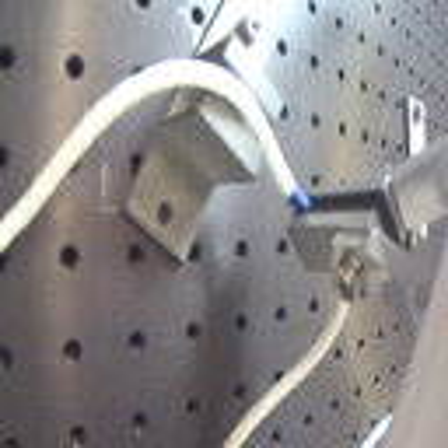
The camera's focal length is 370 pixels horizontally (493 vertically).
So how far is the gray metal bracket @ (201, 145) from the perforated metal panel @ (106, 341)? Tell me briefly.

It's about 6 cm.

